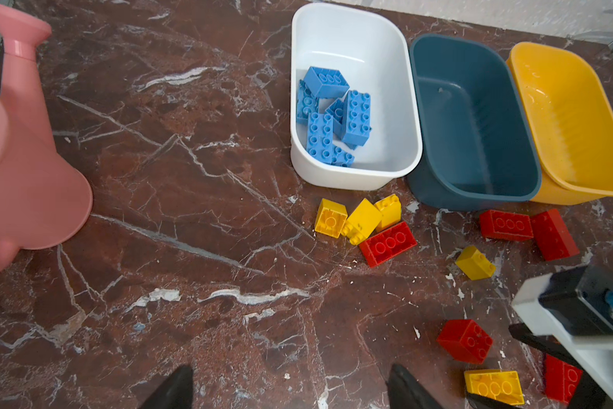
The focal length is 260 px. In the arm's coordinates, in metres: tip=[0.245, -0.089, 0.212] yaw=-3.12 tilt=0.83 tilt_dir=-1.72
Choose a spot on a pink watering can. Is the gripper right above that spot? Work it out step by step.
Pink watering can: pixel (0, 162)
Spot straight below the gripper: (255, 348)
Offset right in the image ≈ -0.193 m
Offset up in the image ≈ 0.123 m
Image right, in the arm's axes = (cos(yaw), sin(yaw)) = (cos(-3.12), sin(-3.12)) = (-1.000, -0.022)
Image up, in the arm's axes = (-sin(yaw), cos(yaw)) = (0.022, -1.000)
Move = offset right * image right + offset up * image up = -0.193 * (-1.000, -0.022) + 0.123 * (0.022, -1.000) = (0.196, -0.119) m
Goal = tip + move = (0.245, -0.089) + (0.196, -0.119) = (0.441, -0.208) m
Distance to move = sqrt(0.196^2 + (-0.119)^2) = 0.229 m
Lined up (within 0.02 m)? 0.229 >= 0.02, so no
